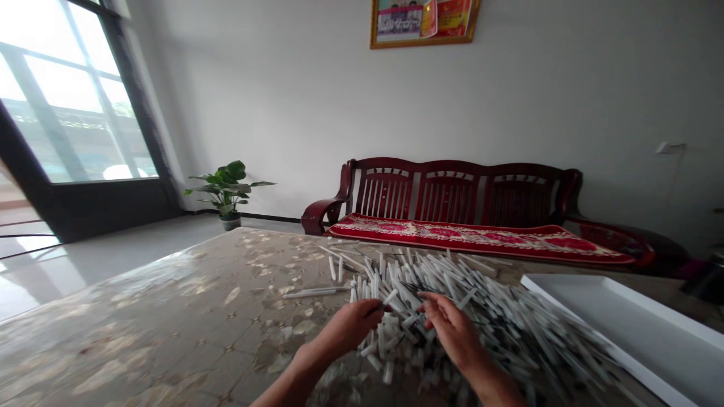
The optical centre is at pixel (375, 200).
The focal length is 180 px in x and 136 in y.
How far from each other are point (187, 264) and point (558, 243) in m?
1.85

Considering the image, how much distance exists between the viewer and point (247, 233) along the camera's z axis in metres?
0.77

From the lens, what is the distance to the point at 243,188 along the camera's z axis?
4.665 feet

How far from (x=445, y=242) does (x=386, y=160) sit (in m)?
0.92

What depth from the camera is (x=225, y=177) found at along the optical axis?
5.594 ft

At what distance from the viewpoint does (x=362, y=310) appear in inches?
11.63

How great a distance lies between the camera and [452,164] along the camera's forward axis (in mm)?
1406

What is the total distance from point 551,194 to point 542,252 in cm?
74.6

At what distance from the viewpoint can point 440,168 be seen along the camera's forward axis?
4.664 feet

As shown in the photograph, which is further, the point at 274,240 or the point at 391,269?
the point at 274,240

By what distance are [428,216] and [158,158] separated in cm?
294.4

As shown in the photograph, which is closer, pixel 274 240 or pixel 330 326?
pixel 330 326

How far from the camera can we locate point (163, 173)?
2.02 m

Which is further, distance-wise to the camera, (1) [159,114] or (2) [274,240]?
(1) [159,114]

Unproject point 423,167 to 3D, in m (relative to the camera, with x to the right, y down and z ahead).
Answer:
(0.384, -0.357, 1.434)

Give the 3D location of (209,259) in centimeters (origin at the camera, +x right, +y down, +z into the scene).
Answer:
(-53.0, 24.8, 56.5)

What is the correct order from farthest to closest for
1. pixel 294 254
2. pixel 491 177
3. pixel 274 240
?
1. pixel 491 177
2. pixel 274 240
3. pixel 294 254

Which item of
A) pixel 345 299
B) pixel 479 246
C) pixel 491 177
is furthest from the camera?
pixel 491 177

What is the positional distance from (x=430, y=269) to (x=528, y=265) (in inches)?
15.48

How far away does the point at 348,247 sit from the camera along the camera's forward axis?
676mm

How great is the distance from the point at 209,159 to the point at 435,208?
225.4cm

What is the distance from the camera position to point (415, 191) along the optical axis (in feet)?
4.81

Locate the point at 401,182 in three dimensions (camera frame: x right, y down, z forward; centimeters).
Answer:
(21.8, -20.7, 148.7)
